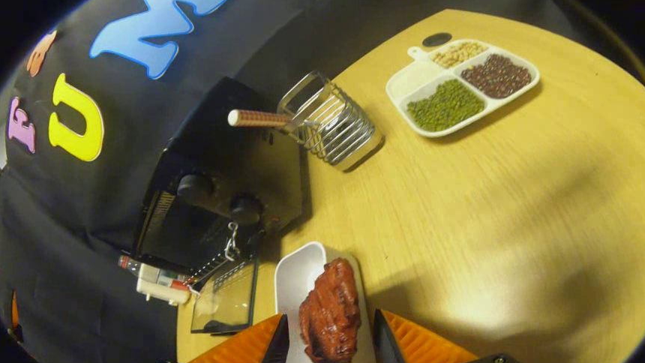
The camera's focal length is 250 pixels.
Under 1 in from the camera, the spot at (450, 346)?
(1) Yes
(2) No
2
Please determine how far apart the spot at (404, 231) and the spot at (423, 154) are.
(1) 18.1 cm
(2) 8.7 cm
2
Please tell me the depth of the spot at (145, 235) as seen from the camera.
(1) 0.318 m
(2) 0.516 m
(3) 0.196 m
1
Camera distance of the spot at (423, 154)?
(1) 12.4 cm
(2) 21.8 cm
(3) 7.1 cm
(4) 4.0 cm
2
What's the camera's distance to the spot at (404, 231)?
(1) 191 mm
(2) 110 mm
1
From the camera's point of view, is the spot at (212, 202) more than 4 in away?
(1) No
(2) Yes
2
